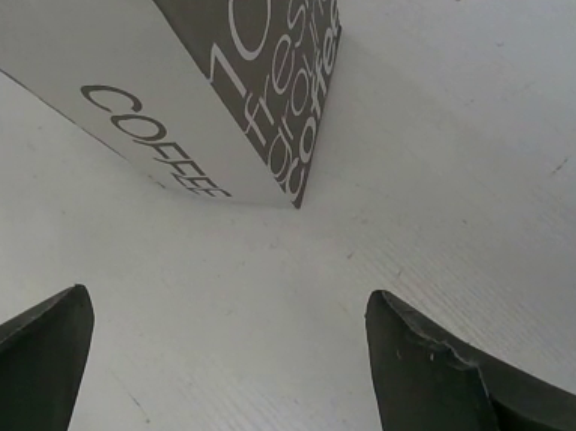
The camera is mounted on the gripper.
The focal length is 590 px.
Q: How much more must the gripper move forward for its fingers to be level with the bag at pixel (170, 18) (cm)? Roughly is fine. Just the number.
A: 8
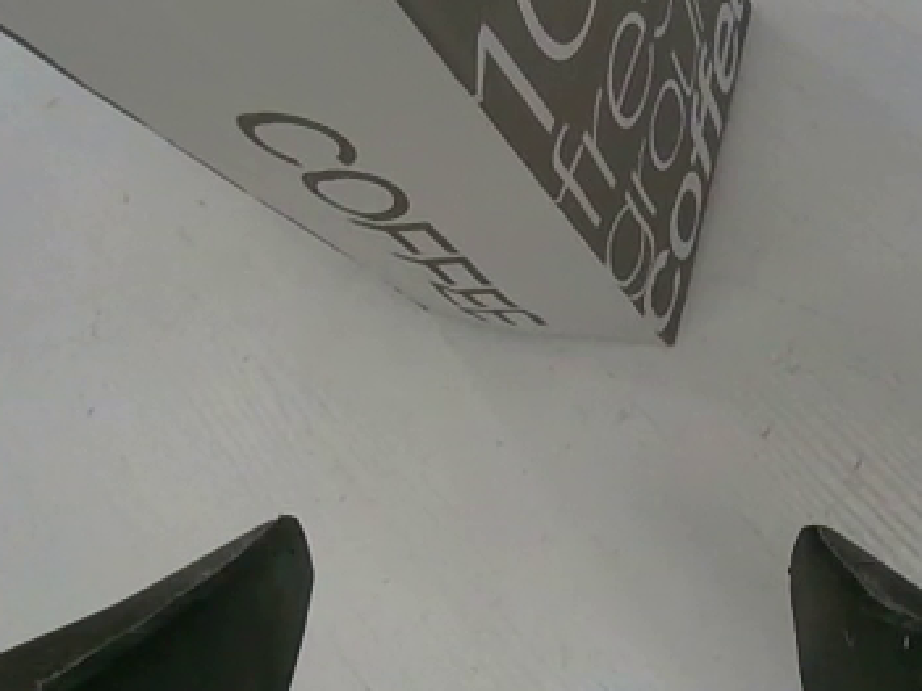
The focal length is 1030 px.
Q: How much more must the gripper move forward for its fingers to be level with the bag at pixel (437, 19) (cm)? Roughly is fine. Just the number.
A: 8
